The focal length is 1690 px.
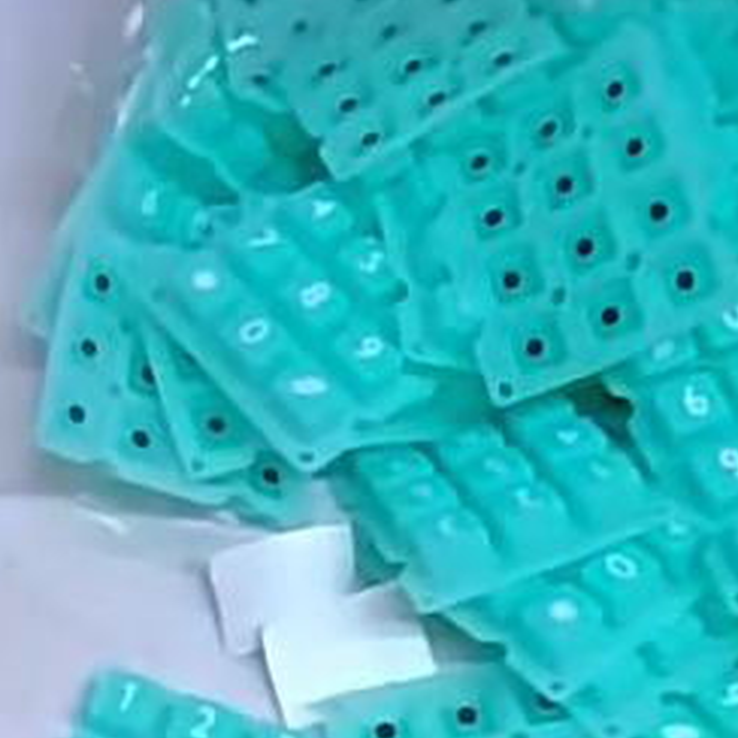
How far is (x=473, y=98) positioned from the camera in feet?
1.08

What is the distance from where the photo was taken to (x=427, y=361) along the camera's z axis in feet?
1.06

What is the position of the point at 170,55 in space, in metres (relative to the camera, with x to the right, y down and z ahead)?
(-0.042, -0.066, 0.354)

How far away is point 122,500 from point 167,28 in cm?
10.3

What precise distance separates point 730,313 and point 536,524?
0.176 feet

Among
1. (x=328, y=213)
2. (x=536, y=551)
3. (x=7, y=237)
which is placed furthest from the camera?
(x=7, y=237)

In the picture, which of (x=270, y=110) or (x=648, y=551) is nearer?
(x=648, y=551)

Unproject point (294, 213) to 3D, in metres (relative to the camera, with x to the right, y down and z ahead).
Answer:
(-0.015, -0.031, 0.334)

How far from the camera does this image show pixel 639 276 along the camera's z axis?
12.08 inches

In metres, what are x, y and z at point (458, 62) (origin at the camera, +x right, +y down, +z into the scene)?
(0.018, -0.061, 0.335)

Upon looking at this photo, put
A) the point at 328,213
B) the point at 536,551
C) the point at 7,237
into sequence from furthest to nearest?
the point at 7,237 → the point at 328,213 → the point at 536,551

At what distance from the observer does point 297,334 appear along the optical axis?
12.61 inches

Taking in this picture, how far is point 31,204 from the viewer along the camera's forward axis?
412mm

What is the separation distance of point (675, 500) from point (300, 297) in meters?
0.08

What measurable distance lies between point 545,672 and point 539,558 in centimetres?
2.0

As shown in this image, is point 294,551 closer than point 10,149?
Yes

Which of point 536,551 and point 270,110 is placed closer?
point 536,551

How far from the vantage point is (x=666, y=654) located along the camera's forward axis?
31.0 cm

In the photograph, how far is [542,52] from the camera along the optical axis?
0.33 m

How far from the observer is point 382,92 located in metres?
0.34

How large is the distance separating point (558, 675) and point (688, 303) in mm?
69

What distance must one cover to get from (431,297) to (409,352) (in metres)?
0.01

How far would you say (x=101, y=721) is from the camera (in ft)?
1.00
